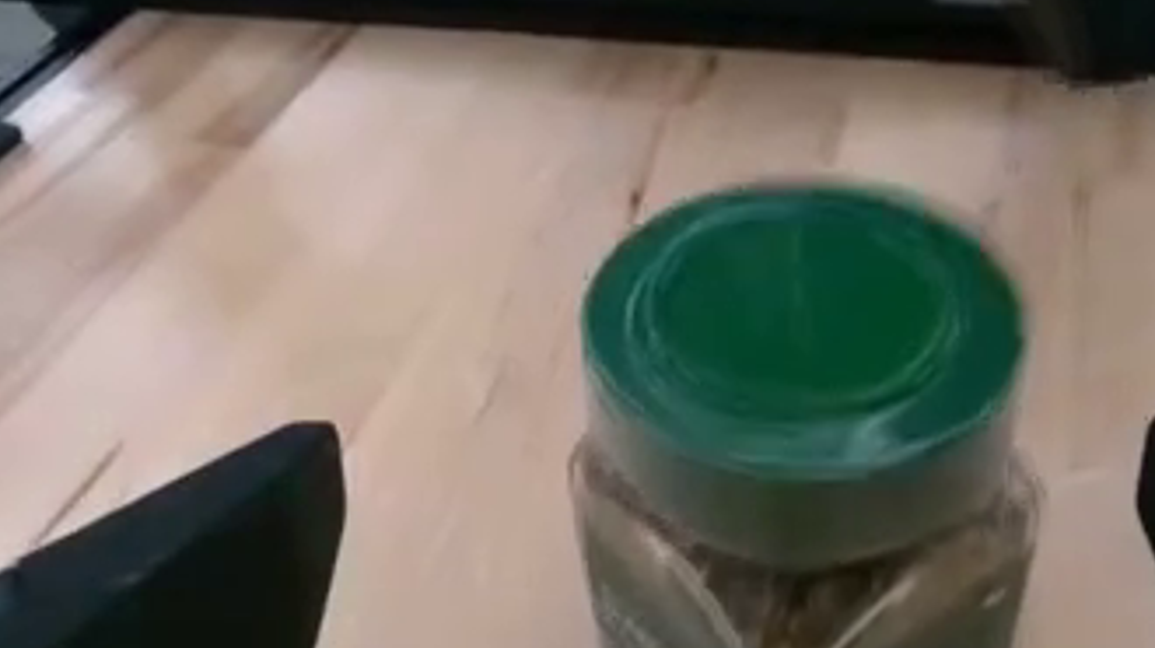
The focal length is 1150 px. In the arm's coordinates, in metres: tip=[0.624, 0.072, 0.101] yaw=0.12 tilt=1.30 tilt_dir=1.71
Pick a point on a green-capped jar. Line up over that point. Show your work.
Green-capped jar: at (810, 555)
Where the gripper would land: (745, 486)
Offset right in the image ~ 0.006 m
Offset up in the image ~ -0.005 m
Image right, in the arm's axes = (cos(yaw), sin(yaw)) = (cos(0.12), sin(0.12)) = (0.993, 0.120)
Image up, in the arm's axes = (-sin(yaw), cos(yaw)) = (-0.120, 0.993)
Move = offset right * image right + offset up * image up = 0.006 * (0.993, 0.120) + (-0.005) * (-0.120, 0.993) = (0.007, -0.004) m
New position = tip + move = (0.624, 0.072) + (0.007, -0.004) = (0.631, 0.068) m
Length of the move = sqrt(0.007**2 + (-0.004)**2) = 0.008 m
Already lined up (within 0.02 m)? 0.008 < 0.02, so yes
